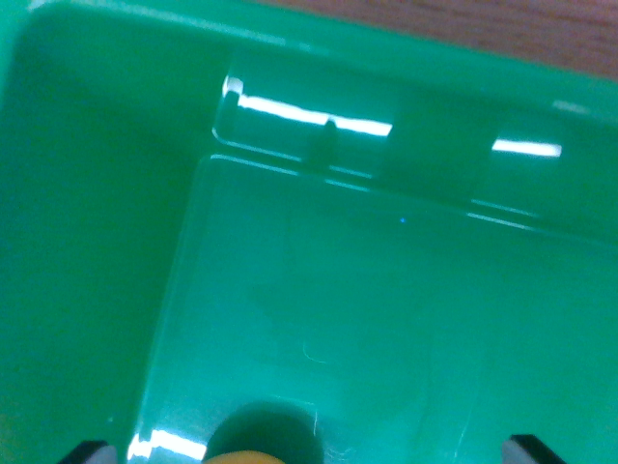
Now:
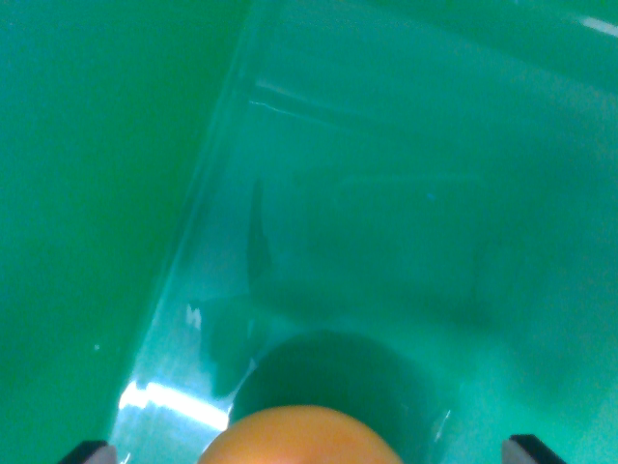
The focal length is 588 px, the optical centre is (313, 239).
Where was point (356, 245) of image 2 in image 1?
[266, 342]
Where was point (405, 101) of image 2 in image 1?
[285, 252]
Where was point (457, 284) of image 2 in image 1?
[331, 361]
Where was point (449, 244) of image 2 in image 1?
[323, 336]
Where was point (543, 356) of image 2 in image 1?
[389, 401]
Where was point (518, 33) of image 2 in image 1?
[347, 206]
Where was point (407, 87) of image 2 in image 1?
[286, 243]
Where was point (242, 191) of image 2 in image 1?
[191, 316]
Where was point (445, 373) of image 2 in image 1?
[331, 419]
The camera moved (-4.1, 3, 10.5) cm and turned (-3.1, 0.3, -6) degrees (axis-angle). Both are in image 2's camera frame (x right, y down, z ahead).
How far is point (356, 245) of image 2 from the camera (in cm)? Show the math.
Match in image 1: (266, 342)
Lens distortion: small
With the camera's turn undone = (266, 342) rotated by (3.1, -0.3, 6) degrees = (255, 304)
Shift in x = 255 − 356 = -101 px
Pixels from centre = 255 − 313 = -58 px
Depth = (focal length × move right − pixels from centre × move ahead) / shift = (588 × (-4.1) − (-58) × 10.5) / (-101) = (-2410.8 − (-609)) / (-101) = -1801.8 / (-101) = 17.8 cm
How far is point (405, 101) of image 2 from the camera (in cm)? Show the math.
Match in image 1: (285, 252)
Lens distortion: small
With the camera's turn undone = (285, 252) rotated by (3.1, -0.3, 6) degrees = (282, 217)
Shift in x = 282 − 405 = -123 px
Pixels from centre = 282 − 313 = -31 px
Depth = (focal length × move right − pixels from centre × move ahead) / shift = (588 × (-4.1) − (-31) × 10.5) / (-123) = (-2410.8 − (-325.5)) / (-123) = -2085.3 / (-123) = 17.0 cm
